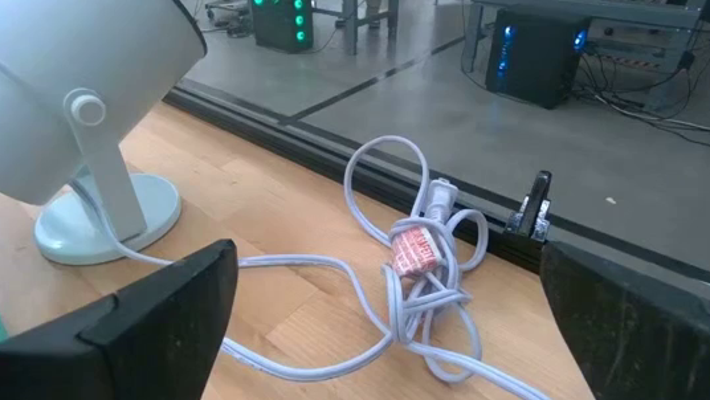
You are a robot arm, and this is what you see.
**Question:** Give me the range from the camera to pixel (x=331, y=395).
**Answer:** Approximately 0.21 meters.

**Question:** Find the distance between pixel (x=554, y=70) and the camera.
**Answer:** Approximately 2.49 meters.

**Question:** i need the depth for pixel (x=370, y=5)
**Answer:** Approximately 3.47 meters.

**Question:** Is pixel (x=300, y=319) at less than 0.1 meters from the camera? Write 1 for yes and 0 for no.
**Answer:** 0

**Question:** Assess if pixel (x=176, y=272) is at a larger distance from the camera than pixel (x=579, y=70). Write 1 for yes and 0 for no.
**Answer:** 0

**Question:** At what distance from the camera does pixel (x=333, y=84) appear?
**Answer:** Approximately 2.89 meters.

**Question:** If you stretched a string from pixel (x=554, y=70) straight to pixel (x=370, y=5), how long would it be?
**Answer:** Approximately 1.64 meters.

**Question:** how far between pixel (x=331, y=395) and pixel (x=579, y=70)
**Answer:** Approximately 3.35 meters.

